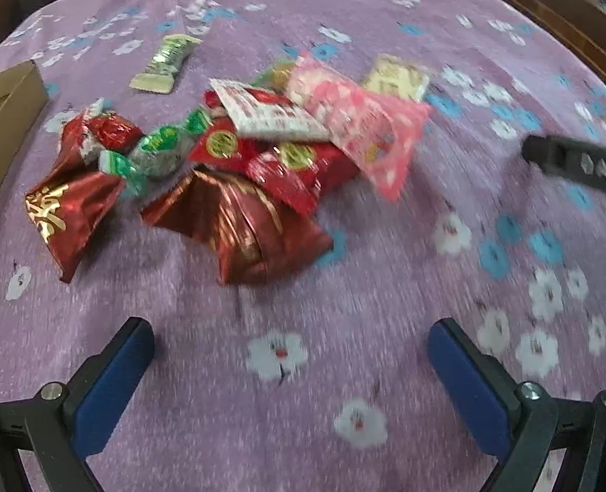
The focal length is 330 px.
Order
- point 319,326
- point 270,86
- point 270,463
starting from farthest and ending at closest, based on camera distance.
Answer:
point 270,86
point 319,326
point 270,463

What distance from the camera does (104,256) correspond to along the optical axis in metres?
0.125

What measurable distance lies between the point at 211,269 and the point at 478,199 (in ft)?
0.427

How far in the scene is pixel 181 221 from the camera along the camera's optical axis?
0.390 ft

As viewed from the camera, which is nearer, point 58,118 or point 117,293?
point 117,293

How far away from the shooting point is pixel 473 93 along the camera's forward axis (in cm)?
19.3

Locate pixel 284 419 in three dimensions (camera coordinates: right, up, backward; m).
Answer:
(-0.006, -0.059, -0.099)

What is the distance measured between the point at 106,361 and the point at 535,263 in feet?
0.584

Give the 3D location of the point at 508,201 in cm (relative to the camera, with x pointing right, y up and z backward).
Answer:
(10.9, 2.2, -14.6)

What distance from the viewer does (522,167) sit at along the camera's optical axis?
6.27 inches

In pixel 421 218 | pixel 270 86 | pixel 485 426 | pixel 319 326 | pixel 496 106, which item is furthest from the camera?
pixel 496 106

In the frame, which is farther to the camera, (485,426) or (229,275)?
(229,275)

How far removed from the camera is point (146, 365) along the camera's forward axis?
9.9 centimetres

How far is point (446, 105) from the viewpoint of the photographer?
0.182m

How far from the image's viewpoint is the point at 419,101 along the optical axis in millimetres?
182

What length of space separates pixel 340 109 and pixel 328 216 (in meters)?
0.046

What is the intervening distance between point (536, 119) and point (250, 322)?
0.796 feet

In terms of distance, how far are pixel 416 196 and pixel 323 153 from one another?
50 mm

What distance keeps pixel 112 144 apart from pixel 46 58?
25.4 cm

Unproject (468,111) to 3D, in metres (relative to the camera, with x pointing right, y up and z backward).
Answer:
(0.111, 0.087, -0.182)

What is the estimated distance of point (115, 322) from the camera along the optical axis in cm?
11.1

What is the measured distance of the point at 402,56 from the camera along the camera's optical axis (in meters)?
0.212

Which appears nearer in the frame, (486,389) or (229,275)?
(486,389)
